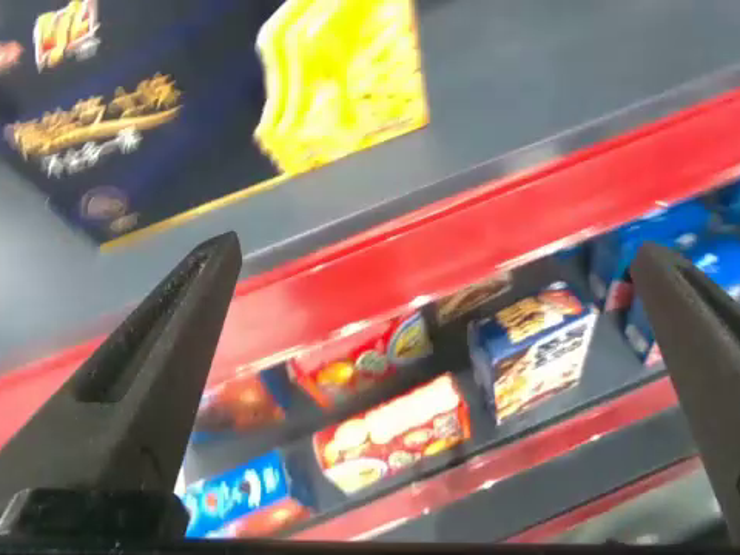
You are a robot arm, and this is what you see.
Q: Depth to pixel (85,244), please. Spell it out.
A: Twenty-three centimetres
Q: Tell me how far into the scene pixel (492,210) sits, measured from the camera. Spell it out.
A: Twenty-two centimetres
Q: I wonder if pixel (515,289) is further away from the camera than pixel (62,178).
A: Yes
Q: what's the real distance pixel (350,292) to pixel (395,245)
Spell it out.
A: Three centimetres
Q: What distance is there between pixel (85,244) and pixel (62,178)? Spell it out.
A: Four centimetres
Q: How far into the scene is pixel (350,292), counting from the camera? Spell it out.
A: Twenty-two centimetres
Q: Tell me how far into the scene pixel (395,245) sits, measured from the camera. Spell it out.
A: Twenty-one centimetres
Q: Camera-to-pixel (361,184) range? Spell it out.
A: Twenty-two centimetres
